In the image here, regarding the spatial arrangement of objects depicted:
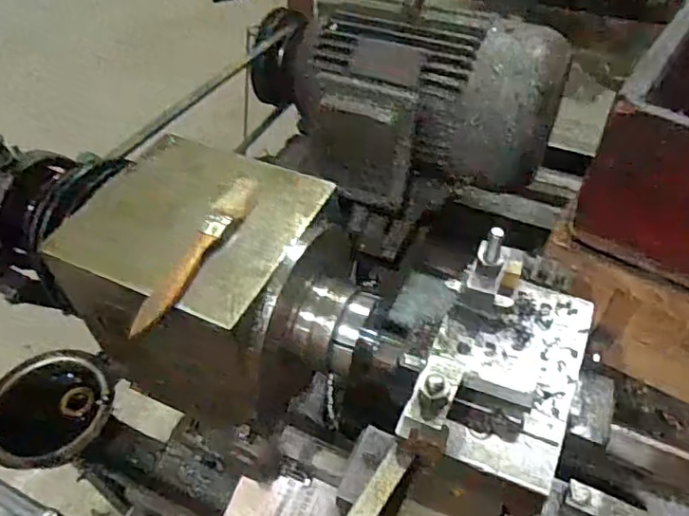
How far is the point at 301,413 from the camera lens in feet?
1.765

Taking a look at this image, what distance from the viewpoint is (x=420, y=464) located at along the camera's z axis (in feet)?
1.477

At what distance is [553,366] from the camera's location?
0.457m

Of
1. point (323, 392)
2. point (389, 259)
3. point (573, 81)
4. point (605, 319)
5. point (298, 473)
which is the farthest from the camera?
point (573, 81)

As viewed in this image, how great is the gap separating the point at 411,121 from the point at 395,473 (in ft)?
1.172

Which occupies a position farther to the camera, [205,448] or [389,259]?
[389,259]

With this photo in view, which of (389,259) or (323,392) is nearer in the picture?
(323,392)

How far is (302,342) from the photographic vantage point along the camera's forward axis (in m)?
0.432

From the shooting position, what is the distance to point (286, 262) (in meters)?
0.411

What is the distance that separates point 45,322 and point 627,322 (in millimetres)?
637

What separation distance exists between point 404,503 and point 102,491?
38.7cm

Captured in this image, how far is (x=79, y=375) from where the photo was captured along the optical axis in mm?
664

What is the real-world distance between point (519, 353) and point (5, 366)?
20.78 inches

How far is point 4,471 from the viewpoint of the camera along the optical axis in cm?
57.8

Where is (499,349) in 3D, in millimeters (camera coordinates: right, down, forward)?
(126, 74, 468)

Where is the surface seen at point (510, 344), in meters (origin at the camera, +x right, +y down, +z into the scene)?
(0.136, 0.071, 0.472)

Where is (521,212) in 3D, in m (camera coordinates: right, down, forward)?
(0.274, -0.070, 0.892)

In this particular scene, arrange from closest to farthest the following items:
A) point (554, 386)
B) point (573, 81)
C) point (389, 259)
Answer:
point (554, 386) < point (389, 259) < point (573, 81)

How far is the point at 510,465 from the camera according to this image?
40.6cm

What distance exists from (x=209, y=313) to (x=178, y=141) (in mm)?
195

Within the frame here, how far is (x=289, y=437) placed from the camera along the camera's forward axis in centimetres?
50.3

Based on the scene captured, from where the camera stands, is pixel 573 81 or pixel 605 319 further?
pixel 573 81

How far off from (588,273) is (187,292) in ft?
1.338
